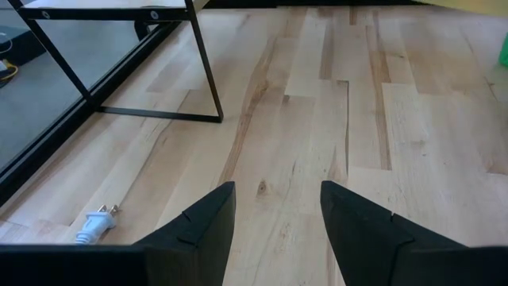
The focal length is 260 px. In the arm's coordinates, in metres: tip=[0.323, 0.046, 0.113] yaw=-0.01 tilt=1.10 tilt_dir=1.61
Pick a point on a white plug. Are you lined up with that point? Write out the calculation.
White plug: pixel (101, 222)
Spot straight below the gripper: (285, 279)
Offset right in the picture ≈ -0.165 m
Offset up in the picture ≈ 0.047 m
Picture right, in the arm's axes = (cos(yaw), sin(yaw)) = (cos(-0.01), sin(-0.01)) = (1.000, -0.010)
Picture up, in the arm's axes = (-sin(yaw), cos(yaw)) = (0.010, 1.000)
Move = offset right × picture right + offset up × picture up = -0.165 × (1.000, -0.010) + 0.047 × (0.010, 1.000) = (-0.165, 0.049) m
Goal = tip + move = (0.323, 0.046) + (-0.165, 0.049) = (0.158, 0.095) m
Distance to move = √((-0.165)² + 0.049²) = 0.172 m
Lined up (within 0.02 m)? 0.172 ≥ 0.02, so no
